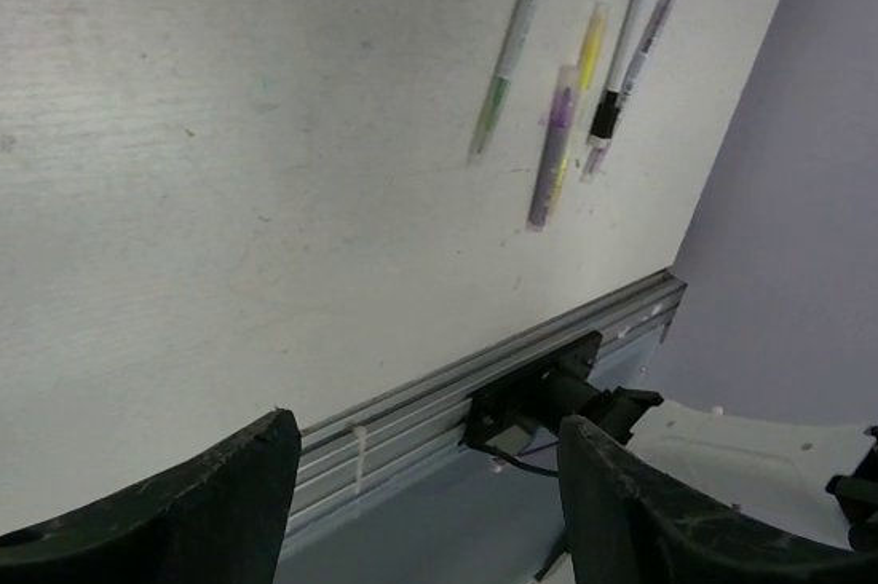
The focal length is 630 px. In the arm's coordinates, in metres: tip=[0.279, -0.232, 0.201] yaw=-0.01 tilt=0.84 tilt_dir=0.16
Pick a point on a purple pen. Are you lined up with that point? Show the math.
Purple pen: pixel (564, 102)
Going straight down, the gripper lands at: (87, 179)
Offset right in the image ≈ 0.301 m
Offset up in the image ≈ -0.052 m (as if seen from straight overhead; perspective puts the point's pixel above the landing spot)
Image right, in the arm's axes = (cos(yaw), sin(yaw)) = (cos(-0.01), sin(-0.01)) = (1.000, -0.010)
Image up, in the arm's axes = (-sin(yaw), cos(yaw)) = (0.010, 1.000)
Move = offset right * image right + offset up * image up = 0.301 * (1.000, -0.010) + (-0.052) * (0.010, 1.000) = (0.300, -0.055) m
Target = tip + move = (0.279, -0.232) + (0.300, -0.055) = (0.579, -0.287) m
Distance to move = sqrt(0.300^2 + (-0.055)^2) = 0.305 m
Lined up (within 0.02 m)? 0.305 >= 0.02, so no
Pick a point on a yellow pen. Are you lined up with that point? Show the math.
Yellow pen: pixel (596, 27)
Going straight down, the gripper lands at: (87, 179)
Offset right in the image ≈ 0.326 m
Offset up in the image ≈ -0.010 m (as if seen from straight overhead; perspective puts the point's pixel above the landing spot)
Image right, in the arm's axes = (cos(yaw), sin(yaw)) = (cos(-0.01), sin(-0.01)) = (1.000, -0.010)
Image up, in the arm's axes = (-sin(yaw), cos(yaw)) = (0.010, 1.000)
Move = offset right * image right + offset up * image up = 0.326 * (1.000, -0.010) + (-0.010) * (0.010, 1.000) = (0.326, -0.013) m
Target = tip + move = (0.279, -0.232) + (0.326, -0.013) = (0.605, -0.245) m
Distance to move = sqrt(0.326^2 + (-0.013)^2) = 0.326 m
Lined up (within 0.02 m)? 0.326 >= 0.02, so no
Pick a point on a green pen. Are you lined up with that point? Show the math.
Green pen: pixel (494, 112)
Going straight down, the gripper lands at: (87, 179)
Offset right in the image ≈ 0.230 m
Offset up in the image ≈ -0.039 m (as if seen from straight overhead; perspective puts the point's pixel above the landing spot)
Image right, in the arm's axes = (cos(yaw), sin(yaw)) = (cos(-0.01), sin(-0.01)) = (1.000, -0.010)
Image up, in the arm's axes = (-sin(yaw), cos(yaw)) = (0.010, 1.000)
Move = offset right * image right + offset up * image up = 0.230 * (1.000, -0.010) + (-0.039) * (0.010, 1.000) = (0.230, -0.041) m
Target = tip + move = (0.279, -0.232) + (0.230, -0.041) = (0.509, -0.273) m
Distance to move = sqrt(0.230^2 + (-0.041)^2) = 0.234 m
Lined up (within 0.02 m)? 0.234 >= 0.02, so no
